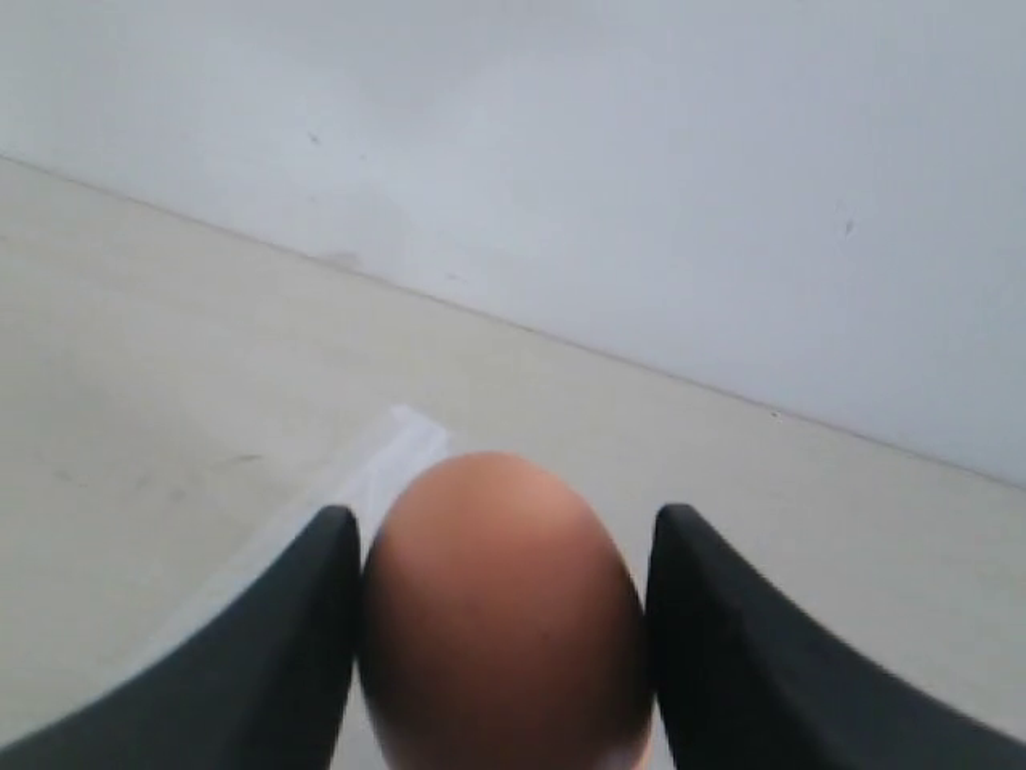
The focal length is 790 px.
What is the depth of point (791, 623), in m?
0.086
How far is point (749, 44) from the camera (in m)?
0.282
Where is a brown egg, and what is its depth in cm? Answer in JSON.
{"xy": [500, 628], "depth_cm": 9.5}
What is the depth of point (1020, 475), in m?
0.379
